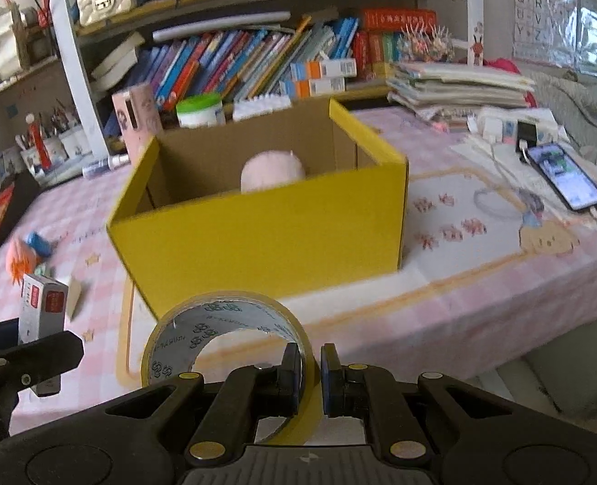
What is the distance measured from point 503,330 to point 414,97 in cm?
47.6

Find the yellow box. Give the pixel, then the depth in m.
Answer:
(265, 236), 0.269 m

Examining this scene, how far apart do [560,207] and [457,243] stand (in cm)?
20.8

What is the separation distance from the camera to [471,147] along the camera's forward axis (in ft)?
1.804

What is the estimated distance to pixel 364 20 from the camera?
0.726 m

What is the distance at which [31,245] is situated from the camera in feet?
1.349

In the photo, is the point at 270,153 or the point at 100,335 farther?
the point at 270,153

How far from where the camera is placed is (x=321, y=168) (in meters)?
0.476

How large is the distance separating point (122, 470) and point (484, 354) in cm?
39.1

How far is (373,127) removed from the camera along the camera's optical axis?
66.1 cm

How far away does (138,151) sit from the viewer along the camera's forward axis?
24.36 inches

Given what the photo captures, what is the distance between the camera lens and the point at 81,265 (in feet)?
1.325

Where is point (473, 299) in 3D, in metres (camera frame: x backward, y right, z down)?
(-0.289, 0.165, 0.052)

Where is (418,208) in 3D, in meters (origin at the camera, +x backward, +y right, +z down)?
(-0.416, 0.152, -0.046)

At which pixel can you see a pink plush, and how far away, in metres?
(272, 171), 0.374 metres

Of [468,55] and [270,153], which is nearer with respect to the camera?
[270,153]

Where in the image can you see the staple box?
[43, 305]

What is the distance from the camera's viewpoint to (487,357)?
1.129 ft

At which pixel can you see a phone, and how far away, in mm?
(564, 177), 407 mm

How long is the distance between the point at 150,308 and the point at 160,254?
68 millimetres

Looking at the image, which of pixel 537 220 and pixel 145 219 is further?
pixel 537 220
